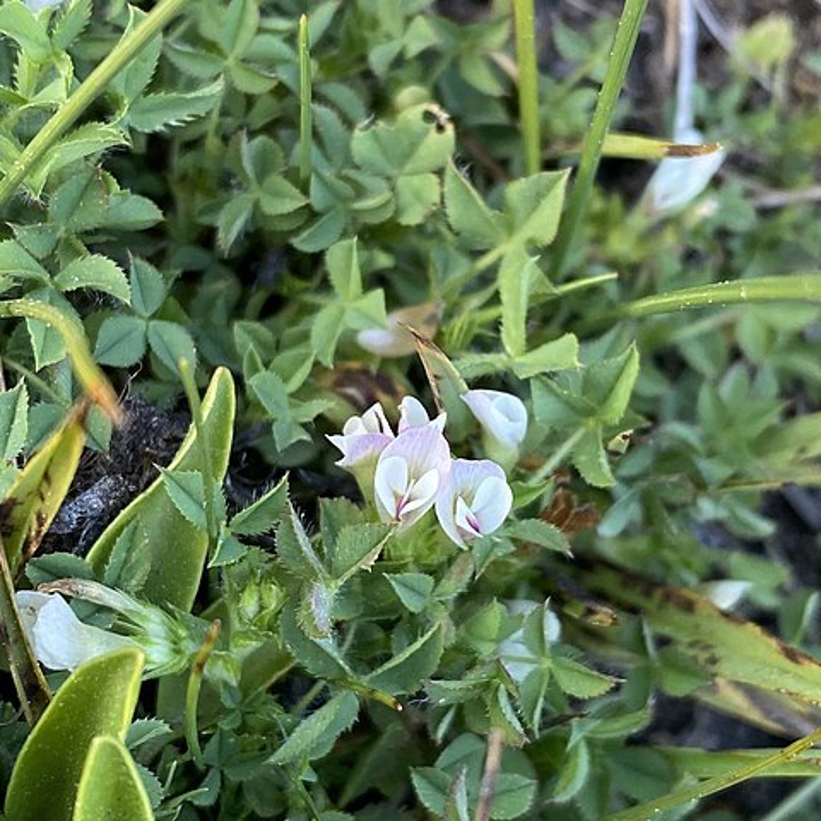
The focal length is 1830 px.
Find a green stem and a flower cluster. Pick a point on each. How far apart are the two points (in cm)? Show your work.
Green stem: pixel (204, 452), depth ≈ 19.3 cm
Flower cluster: pixel (431, 464), depth ≈ 19.9 cm
Difference in the image plane ≈ 2.4 cm
Depth difference = 19.9 − 19.3 = 0.6 cm
Total distance = √(difference in the image plane² + depth difference²) = √(2.4² + 0.6²) = 2.5 cm
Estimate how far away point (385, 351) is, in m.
0.23
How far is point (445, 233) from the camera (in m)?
0.24
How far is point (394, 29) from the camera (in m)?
0.24
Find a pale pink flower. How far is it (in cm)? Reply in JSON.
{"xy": [411, 474], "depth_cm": 20.0}
